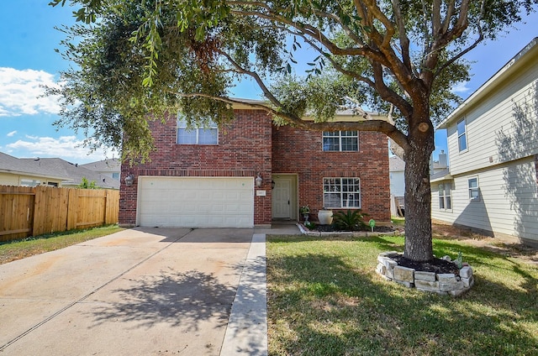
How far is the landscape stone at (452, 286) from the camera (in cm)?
412.1
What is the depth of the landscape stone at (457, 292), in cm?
409.0
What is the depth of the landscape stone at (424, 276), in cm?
427.0
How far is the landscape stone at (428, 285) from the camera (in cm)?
422.3
